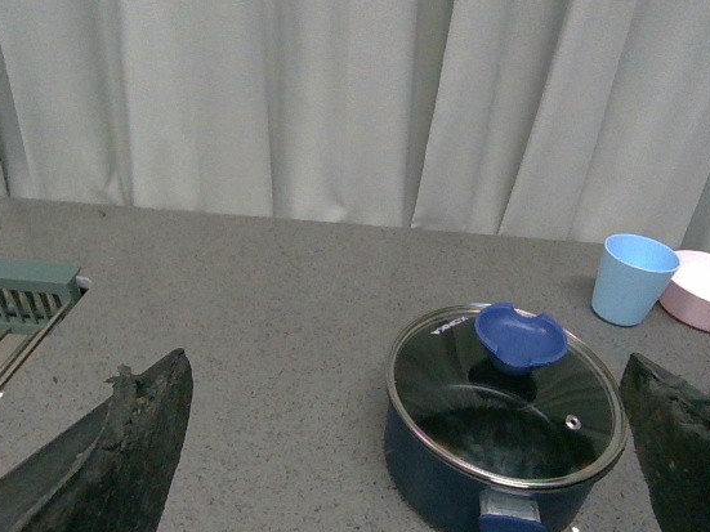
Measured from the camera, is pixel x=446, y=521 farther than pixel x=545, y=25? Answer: No.
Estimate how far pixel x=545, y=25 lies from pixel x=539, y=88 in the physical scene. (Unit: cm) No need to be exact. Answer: 7 cm
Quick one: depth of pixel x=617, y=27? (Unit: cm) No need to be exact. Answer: Its depth is about 57 cm.
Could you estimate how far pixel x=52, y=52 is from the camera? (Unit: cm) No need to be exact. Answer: Approximately 63 cm.
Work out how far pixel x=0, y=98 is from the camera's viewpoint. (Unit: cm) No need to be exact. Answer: Estimated at 69 cm.
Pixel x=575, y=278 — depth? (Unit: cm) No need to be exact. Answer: The camera is 65 cm from pixel x=575, y=278.
